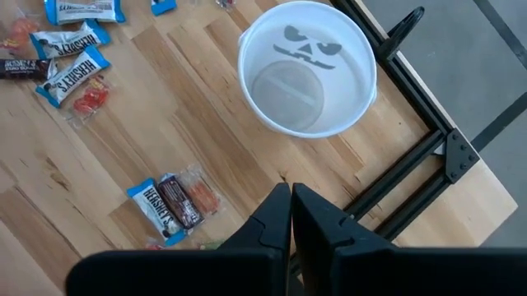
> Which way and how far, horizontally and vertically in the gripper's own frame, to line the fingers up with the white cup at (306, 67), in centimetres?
4.3 right, 2.8 up
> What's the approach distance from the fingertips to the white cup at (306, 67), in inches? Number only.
12.3
